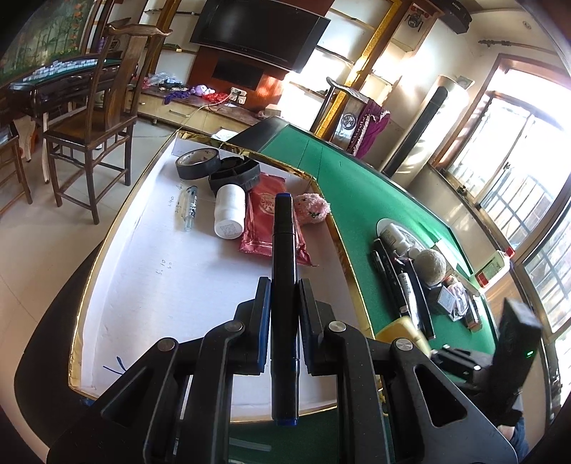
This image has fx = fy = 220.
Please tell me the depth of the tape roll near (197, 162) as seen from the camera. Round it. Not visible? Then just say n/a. ~25 centimeters
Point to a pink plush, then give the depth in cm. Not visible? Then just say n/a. (311, 213), 29 centimeters
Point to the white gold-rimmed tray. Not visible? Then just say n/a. (161, 271)
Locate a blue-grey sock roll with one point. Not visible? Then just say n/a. n/a
